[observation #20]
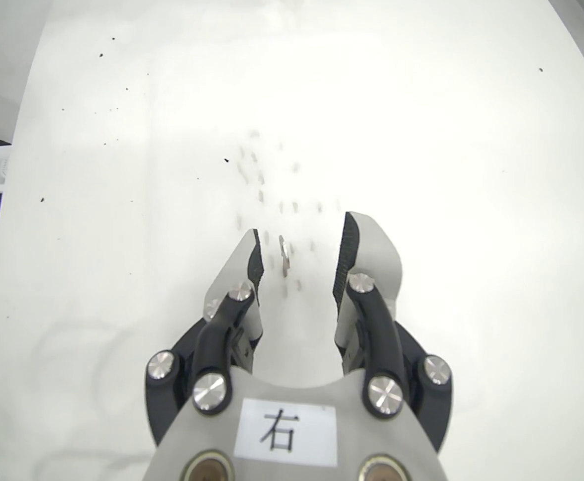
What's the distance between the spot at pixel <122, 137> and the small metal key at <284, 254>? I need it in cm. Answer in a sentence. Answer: I get 15.2cm.
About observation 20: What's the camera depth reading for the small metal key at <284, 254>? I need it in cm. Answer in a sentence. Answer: I'd say 15.6cm.
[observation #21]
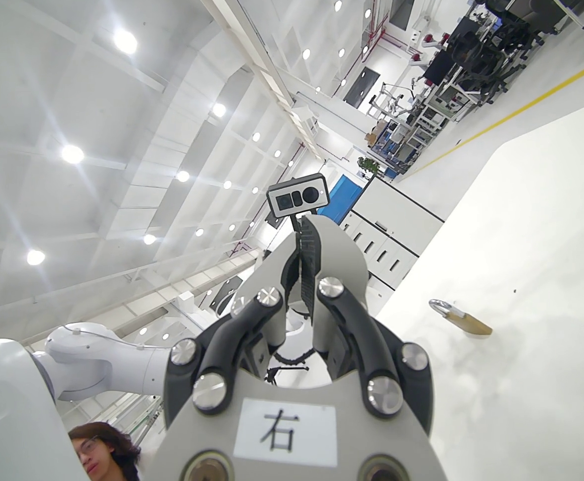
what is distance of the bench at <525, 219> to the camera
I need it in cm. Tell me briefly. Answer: About 30.6cm.
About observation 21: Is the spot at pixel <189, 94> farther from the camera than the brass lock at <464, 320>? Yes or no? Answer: yes
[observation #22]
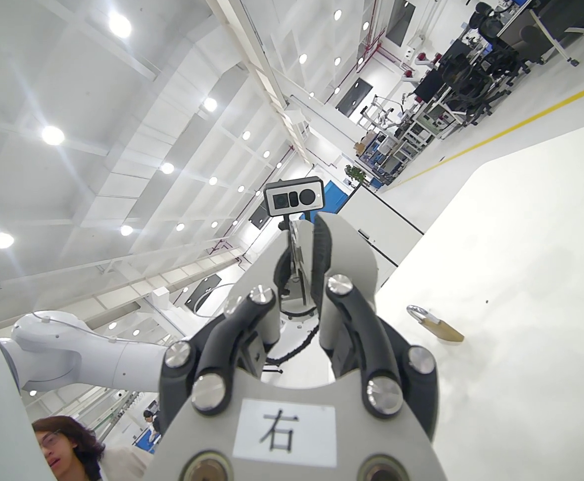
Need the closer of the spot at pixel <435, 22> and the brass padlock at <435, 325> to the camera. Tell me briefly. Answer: The brass padlock at <435, 325>, I think.
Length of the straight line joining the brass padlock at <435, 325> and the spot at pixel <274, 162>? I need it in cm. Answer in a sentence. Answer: The distance is about 668.5cm.
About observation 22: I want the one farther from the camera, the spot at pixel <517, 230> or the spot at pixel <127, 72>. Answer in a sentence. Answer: The spot at pixel <127, 72> is deeper.
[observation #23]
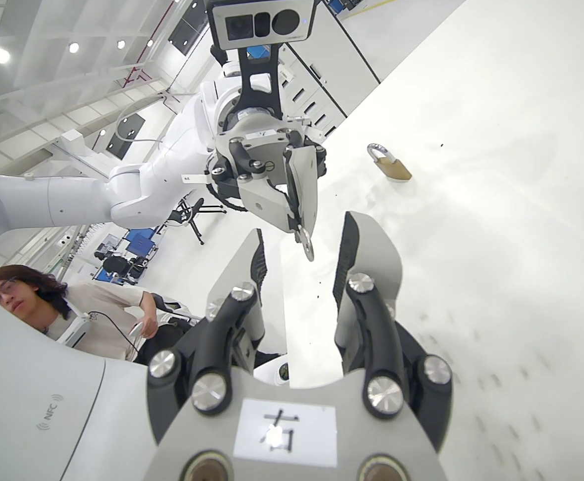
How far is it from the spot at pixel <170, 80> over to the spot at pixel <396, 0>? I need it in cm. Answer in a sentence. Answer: That's roughly 497.3cm.
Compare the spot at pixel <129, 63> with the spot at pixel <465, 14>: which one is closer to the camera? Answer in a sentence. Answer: The spot at pixel <465, 14> is closer.
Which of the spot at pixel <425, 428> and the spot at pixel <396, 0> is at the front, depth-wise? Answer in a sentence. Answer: I'd say the spot at pixel <425, 428>.
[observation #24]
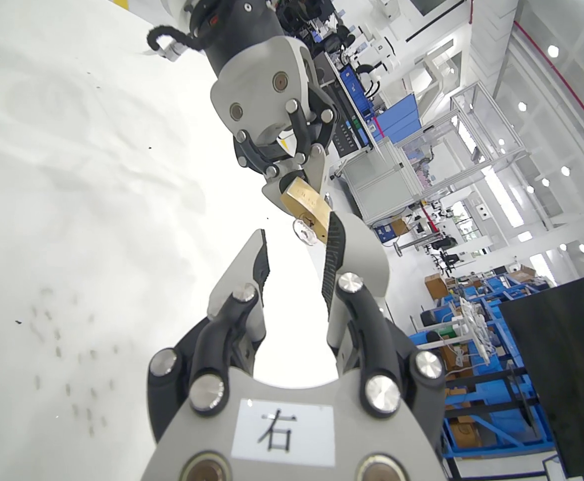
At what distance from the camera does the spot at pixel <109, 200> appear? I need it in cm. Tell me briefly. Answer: About 24.9cm from the camera.
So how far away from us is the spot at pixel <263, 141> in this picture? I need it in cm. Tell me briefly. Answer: About 17.3cm.
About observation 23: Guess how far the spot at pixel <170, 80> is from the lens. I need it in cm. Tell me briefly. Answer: Depth: 538.4cm.
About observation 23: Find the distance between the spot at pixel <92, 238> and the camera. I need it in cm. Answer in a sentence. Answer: It's roughly 453.9cm from the lens.
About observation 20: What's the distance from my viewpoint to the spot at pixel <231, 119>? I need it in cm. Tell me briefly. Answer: Maybe 17.6cm.
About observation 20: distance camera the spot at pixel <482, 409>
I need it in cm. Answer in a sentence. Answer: The spot at pixel <482, 409> sits about 14.3cm away.
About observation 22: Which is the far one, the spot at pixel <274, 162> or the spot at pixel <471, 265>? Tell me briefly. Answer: the spot at pixel <274, 162>
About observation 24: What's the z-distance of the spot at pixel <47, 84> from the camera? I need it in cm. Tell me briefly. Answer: Roughly 23.7cm from the viewpoint.
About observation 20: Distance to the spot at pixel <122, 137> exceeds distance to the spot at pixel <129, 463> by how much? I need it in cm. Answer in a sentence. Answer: The spot at pixel <122, 137> is 4.3cm farther back.
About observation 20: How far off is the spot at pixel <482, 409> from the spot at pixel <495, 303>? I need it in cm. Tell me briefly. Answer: Roughly 6.8cm in a straight line.
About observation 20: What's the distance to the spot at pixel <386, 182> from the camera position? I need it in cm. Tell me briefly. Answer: About 17.2cm from the camera.
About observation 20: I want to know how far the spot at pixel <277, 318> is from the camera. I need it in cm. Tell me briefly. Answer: Looks like 14.8cm.
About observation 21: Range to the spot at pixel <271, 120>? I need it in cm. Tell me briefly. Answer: About 537.4cm from the camera.
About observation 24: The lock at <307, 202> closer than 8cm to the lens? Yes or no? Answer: no
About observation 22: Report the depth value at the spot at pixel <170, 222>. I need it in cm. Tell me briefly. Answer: About 507.6cm.
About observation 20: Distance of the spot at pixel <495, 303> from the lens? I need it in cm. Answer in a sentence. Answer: It's about 15.8cm away.
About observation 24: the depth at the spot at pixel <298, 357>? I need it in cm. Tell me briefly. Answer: Close to 37.2cm.
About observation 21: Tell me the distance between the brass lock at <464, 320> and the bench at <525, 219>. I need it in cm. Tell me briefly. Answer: About 17.1cm, straight-line.
